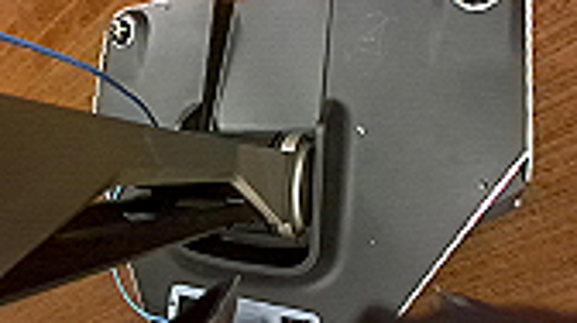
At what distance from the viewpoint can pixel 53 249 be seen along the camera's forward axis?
0.476 feet

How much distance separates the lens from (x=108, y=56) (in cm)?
54.5

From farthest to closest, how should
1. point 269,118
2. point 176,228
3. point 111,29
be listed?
point 111,29 → point 269,118 → point 176,228

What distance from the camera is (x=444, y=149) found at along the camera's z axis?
357 millimetres

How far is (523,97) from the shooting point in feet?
1.11

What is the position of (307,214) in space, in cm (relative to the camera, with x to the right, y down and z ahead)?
(2.2, 6.1, 35.4)

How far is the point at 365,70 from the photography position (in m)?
0.39

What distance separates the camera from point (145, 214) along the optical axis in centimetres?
23.8

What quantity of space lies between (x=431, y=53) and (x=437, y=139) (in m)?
0.10

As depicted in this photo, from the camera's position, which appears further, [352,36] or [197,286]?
[197,286]

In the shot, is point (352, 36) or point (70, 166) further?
point (352, 36)

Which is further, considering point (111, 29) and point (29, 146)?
point (111, 29)

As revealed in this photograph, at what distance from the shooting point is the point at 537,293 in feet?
1.75

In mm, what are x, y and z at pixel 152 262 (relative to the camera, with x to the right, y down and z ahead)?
(-213, 160, 489)

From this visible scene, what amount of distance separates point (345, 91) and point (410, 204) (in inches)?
6.31

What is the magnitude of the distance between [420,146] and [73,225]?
0.34 meters

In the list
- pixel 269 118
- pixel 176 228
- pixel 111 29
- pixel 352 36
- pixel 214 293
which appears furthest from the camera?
pixel 111 29

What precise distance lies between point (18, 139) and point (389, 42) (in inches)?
14.98

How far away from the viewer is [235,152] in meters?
0.25

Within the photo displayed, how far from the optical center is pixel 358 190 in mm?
373

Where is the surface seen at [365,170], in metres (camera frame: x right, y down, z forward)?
(0.094, 0.010, 0.374)

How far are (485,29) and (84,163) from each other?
1.355 ft

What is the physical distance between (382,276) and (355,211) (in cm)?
8.0
